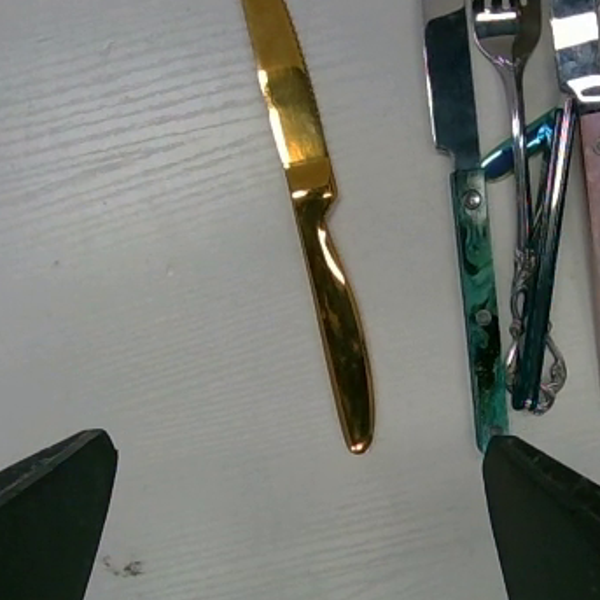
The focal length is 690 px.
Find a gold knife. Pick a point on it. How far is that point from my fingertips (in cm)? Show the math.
Where the fingertips would meet: at (298, 447), depth ≈ 14.9 cm
Gold knife: at (282, 70), depth ≈ 26.2 cm
Ahead = object depth - fingertip depth = 26.2 - 14.9 = 11.3 cm
Right of the fingertips ≈ -1.0 cm
Down from the fingertips ≈ -13.2 cm
Total distance = √(ahead² + right² + down²) = √(11.3² + (-1.0)² + (-13.2)²) = 17.4 cm
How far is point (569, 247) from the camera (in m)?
0.271
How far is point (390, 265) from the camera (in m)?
0.272
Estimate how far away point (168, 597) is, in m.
0.288
